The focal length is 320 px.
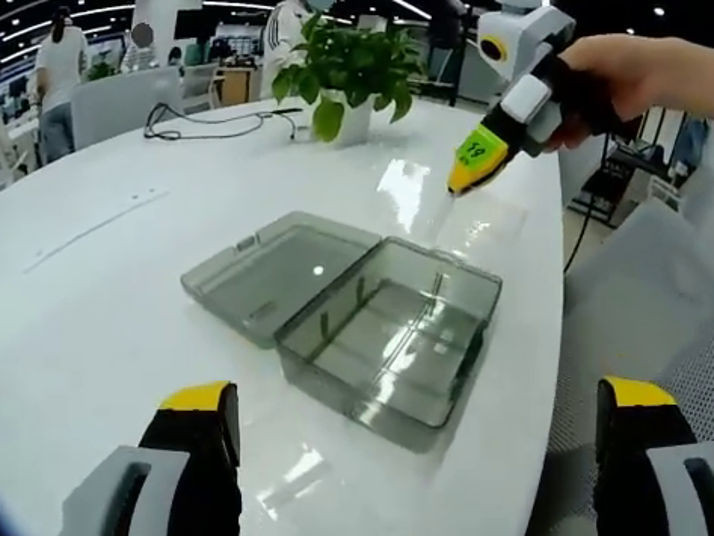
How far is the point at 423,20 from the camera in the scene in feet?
13.38

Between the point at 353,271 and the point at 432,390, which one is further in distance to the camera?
the point at 353,271

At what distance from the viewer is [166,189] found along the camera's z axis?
444 millimetres

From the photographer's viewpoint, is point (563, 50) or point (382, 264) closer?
point (563, 50)

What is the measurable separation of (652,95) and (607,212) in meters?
2.88

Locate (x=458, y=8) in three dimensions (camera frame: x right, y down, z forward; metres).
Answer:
(0.556, -1.632, 1.430)

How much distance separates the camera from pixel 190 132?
0.73m

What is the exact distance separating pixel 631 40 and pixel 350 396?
1.030 ft

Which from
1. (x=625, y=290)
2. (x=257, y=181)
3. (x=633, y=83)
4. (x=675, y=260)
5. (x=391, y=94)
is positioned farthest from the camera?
(x=391, y=94)

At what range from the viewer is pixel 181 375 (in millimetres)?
205

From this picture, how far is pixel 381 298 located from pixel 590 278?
243 mm

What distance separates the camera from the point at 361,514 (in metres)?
0.14

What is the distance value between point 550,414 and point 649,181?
2712mm

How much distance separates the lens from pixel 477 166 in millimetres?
186

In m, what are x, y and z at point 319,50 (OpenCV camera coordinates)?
(-0.103, -0.464, 0.572)

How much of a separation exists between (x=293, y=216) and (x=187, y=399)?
28.0cm

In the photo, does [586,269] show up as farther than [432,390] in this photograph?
Yes

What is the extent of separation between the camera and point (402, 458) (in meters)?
0.17

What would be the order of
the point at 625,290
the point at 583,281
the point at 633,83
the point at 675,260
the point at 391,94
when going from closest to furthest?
the point at 633,83
the point at 675,260
the point at 625,290
the point at 583,281
the point at 391,94

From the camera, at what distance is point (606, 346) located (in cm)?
21.4

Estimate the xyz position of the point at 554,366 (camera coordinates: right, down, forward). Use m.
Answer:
(0.167, 0.090, 0.228)

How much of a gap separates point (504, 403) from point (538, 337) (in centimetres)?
8.9

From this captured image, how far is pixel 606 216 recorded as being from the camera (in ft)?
7.19
